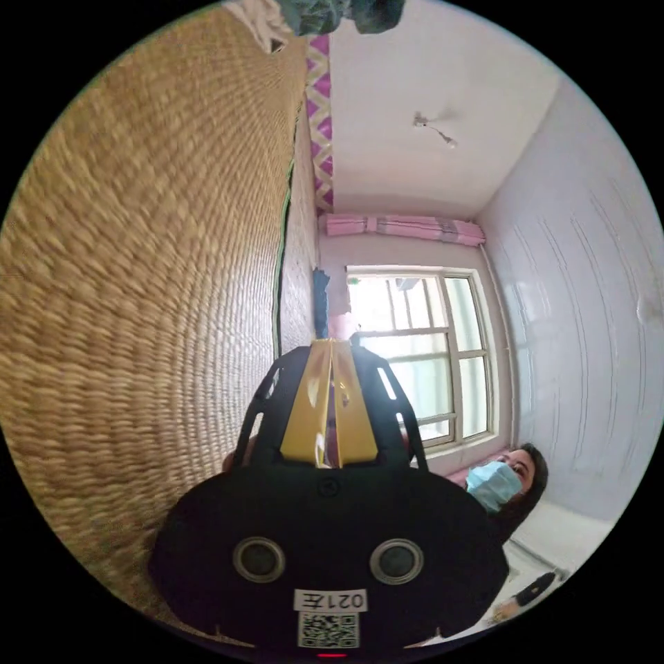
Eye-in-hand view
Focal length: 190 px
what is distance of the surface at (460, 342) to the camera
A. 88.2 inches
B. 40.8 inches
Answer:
A
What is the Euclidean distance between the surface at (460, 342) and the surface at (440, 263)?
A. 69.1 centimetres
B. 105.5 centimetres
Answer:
B
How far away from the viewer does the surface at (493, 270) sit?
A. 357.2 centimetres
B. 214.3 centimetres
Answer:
B
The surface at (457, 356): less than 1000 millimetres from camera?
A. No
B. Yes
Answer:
A
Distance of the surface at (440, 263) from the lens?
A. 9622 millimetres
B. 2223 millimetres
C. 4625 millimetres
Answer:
B
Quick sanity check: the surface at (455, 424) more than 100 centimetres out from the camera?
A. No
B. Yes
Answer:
B
